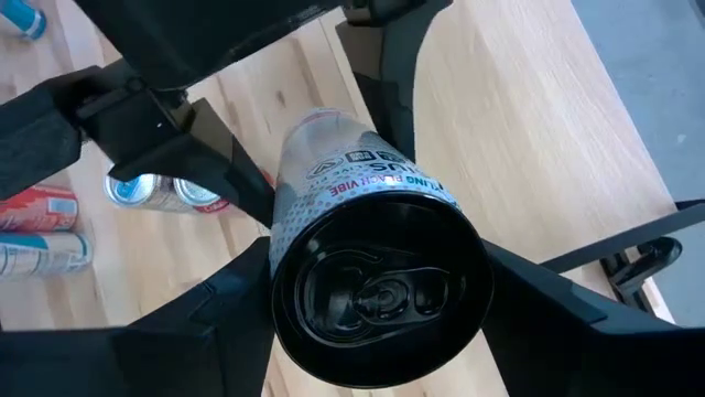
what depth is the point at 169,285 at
Maybe 45.1 centimeters.

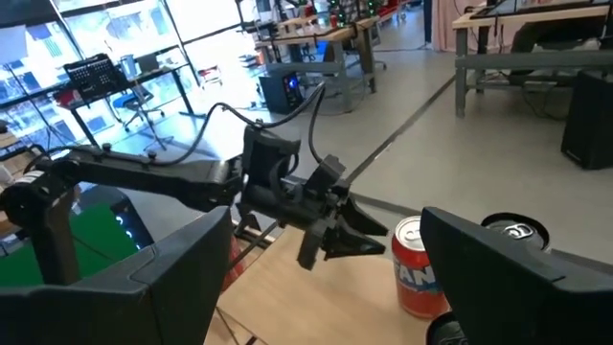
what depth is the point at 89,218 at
Maybe 143.7 centimeters.

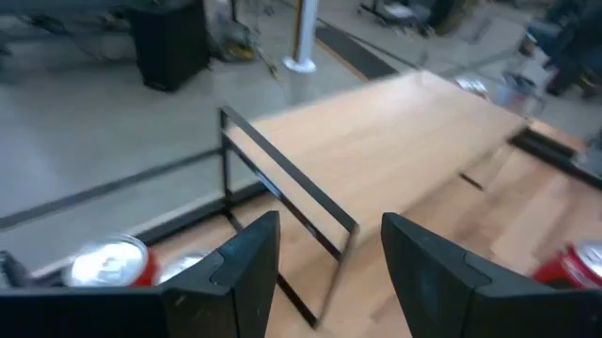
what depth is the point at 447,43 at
Maybe 369.5 centimeters.

